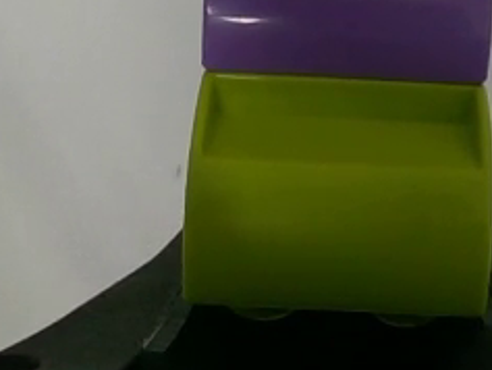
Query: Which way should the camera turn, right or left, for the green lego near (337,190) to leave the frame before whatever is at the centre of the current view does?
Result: left
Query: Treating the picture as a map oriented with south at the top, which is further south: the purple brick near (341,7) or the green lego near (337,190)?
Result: the purple brick
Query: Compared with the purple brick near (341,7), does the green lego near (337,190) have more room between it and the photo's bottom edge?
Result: no
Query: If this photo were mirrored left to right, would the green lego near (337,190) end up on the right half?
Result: no
